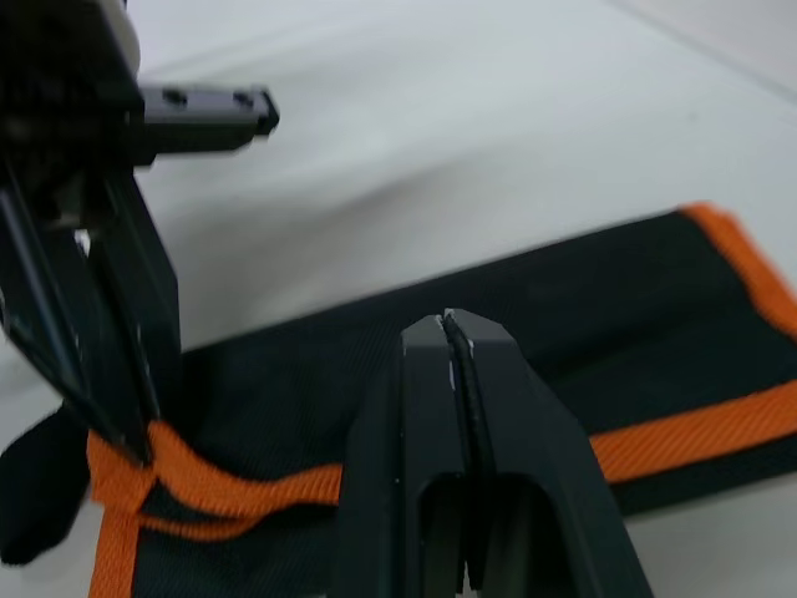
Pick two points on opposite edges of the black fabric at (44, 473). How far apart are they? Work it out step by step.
True size: about 3.0 cm
Opposite edges: (44, 420), (44, 550)
Size in pixels = 550 - 420 = 130 px
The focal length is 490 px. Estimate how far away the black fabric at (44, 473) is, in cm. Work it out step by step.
Distance from the camera = focal length * true size / size in pixels = 490 * 3.0 / 130 = 11.3 cm
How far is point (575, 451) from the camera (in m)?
0.06
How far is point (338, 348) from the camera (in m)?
0.13
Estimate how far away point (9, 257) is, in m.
0.10
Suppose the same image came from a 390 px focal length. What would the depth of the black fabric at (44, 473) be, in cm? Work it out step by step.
Distance from the camera = focal length * true size / size in pixels = 390 * 3.0 / 130 = 9.0 cm
